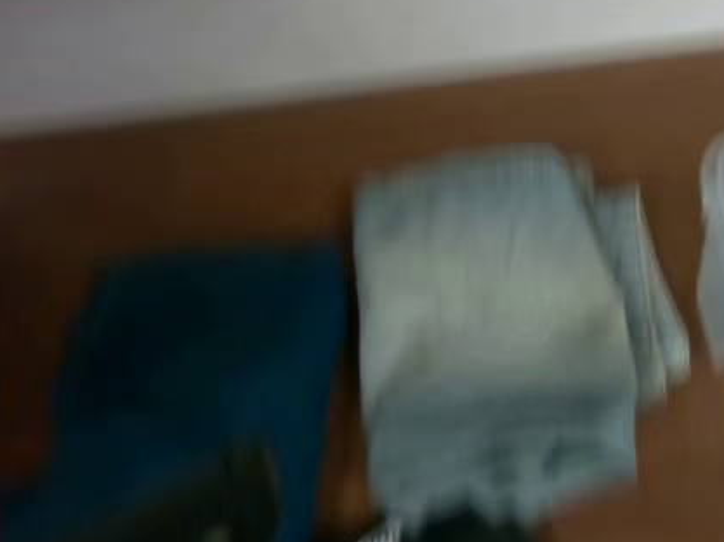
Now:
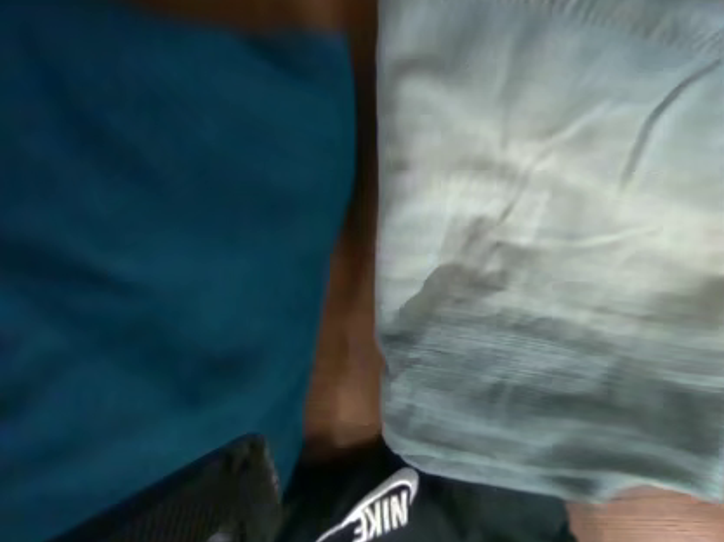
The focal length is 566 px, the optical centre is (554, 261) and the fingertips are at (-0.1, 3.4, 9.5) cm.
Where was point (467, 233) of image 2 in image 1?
[417, 325]
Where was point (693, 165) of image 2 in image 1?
[549, 245]
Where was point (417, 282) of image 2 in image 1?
[388, 366]
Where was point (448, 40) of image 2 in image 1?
[389, 219]
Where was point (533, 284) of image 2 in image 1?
[465, 347]
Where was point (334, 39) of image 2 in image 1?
[330, 238]
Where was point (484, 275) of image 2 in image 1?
[431, 351]
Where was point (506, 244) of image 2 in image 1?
[443, 326]
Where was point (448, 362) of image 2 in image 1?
[412, 414]
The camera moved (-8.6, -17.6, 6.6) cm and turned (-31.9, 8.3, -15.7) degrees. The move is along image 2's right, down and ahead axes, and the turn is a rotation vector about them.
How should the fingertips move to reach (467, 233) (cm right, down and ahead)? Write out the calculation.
Match in image 1: (417, 325)
Lens distortion: small
Corrected for the turn = (417, 325) rotated by (31.9, -8.3, 15.7) degrees = (336, -73)
Shift in y = -73 − 233 = -306 px
Pixels from centre = -73 − 261 = -334 px
Depth = (focal length × move down − pixels from centre × move ahead) ÷ shift = (566 × (-17.6) − (-334) × 6.6) ÷ (-306) = (-9961.6 − (-2204.4)) ÷ (-306) = -7757.2 ÷ (-306) = 25.4 cm
Right of the camera = (x − centre x) × depth ÷ focal length = (467 − 554) × 25.4 ÷ 566 = -3.9 cm
Down from the camera = (y − centre y) × depth ÷ focal length = (233 − 261) × 25.4 ÷ 566 = -1.3 cm
Offset = (right, down, depth) − fingertips = (-3.9, -1.3, 25.4) − (-0.1, 3.4, 9.5) = (-3.8, -4.7, 15.9) cm
Between the fingers? no
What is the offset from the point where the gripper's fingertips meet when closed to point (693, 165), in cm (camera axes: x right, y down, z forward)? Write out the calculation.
Match in image 1: (549, 245)
Lens distortion: small
Corrected for the turn = (549, 245) rotated by (31.9, -8.3, 15.7) degrees = (512, -126)
Shift in y = -126 − 165 = -291 px
Pixels from centre = -126 − 261 = -387 px
Depth = (focal length × move down − pixels from centre × move ahead) ÷ shift = (566 × (-17.6) − (-387) × 6.6) ÷ (-291) = (-9961.6 − (-2554.2)) ÷ (-291) = -7407.4 ÷ (-291) = 25.5 cm
Right of the camera = (x − centre x) × depth ÷ focal length = (693 − 554) × 25.5 ÷ 566 = 6.3 cm
Down from the camera = (y − centre y) × depth ÷ focal length = (165 − 261) × 25.5 ÷ 566 = -4.3 cm
Offset = (right, down, depth) − fingertips = (6.3, -4.3, 25.5) − (-0.1, 3.4, 9.5) = (6.4, -7.7, 16.0) cm
Between the fingers? no
